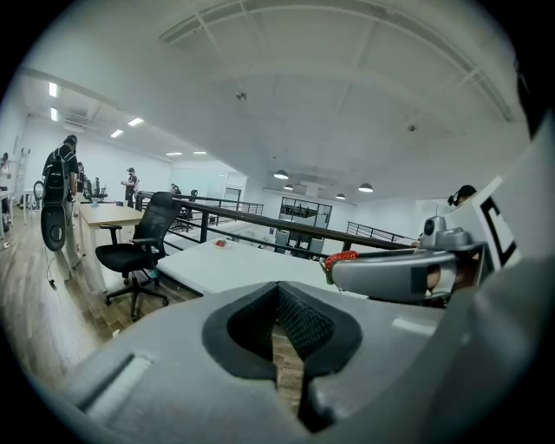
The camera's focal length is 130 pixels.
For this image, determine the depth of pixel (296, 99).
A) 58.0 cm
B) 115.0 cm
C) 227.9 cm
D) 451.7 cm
C
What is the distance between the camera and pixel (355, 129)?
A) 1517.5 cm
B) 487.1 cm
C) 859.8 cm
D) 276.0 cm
D
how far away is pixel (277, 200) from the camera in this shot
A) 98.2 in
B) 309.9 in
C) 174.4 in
B
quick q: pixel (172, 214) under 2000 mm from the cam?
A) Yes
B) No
A
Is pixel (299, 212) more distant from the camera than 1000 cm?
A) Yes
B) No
B
